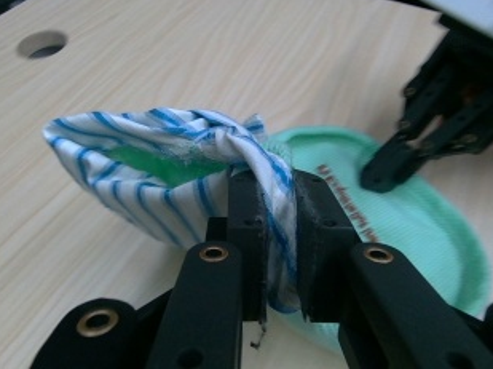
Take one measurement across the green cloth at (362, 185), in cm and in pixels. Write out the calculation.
Physical size: about 16.0 cm
Opposite edges: (293, 130), (489, 286)
Apparent size = sqrt((489 - 293)^2 + (286 - 130)^2) = 251 px
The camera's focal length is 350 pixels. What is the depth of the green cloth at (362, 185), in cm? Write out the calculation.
Distance from the camera = focal length * physical size / apparent size = 350 * 16.0 / 251 = 22.3 cm
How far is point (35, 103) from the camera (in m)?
0.30
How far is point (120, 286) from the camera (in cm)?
20.9
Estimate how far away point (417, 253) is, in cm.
21.9
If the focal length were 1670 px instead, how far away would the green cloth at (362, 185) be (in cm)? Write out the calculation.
Distance from the camera = focal length * physical size / apparent size = 1670 * 16.0 / 251 = 106.5 cm
